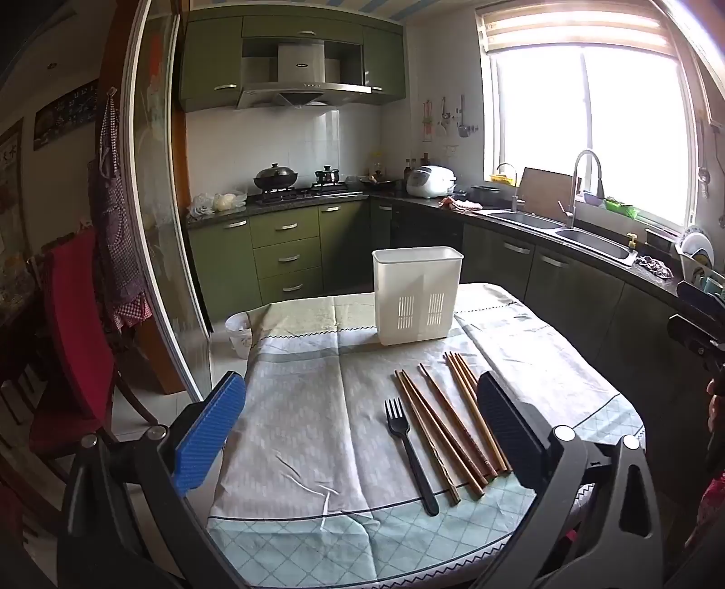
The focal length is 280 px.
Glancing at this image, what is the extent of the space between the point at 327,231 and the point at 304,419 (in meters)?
1.679

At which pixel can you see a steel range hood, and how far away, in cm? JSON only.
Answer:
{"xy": [301, 91], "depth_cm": 151.4}

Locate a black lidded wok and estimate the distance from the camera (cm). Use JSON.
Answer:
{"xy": [275, 176], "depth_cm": 169.1}

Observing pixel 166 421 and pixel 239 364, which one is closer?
pixel 166 421

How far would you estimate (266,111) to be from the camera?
177.7cm

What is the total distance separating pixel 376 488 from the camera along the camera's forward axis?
25.2 centimetres

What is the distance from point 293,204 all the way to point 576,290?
161.8 centimetres

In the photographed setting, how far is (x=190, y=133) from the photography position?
1569 millimetres

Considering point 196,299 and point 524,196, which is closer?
point 524,196

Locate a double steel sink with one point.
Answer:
[557,226]

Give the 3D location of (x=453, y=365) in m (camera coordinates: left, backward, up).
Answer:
(-0.151, -0.427, -0.111)

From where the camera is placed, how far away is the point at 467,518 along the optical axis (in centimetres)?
20.5

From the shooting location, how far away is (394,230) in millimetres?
1767

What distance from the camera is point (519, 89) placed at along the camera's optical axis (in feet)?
4.035

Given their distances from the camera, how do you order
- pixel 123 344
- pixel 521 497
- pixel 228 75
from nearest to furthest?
pixel 521 497 < pixel 228 75 < pixel 123 344

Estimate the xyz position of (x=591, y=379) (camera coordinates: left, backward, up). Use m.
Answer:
(-0.408, -0.350, -0.145)

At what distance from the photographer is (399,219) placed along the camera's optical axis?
168.3 cm

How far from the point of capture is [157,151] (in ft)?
2.765

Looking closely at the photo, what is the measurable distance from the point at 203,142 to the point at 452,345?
220.6 centimetres

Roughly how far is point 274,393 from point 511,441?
1.224 ft
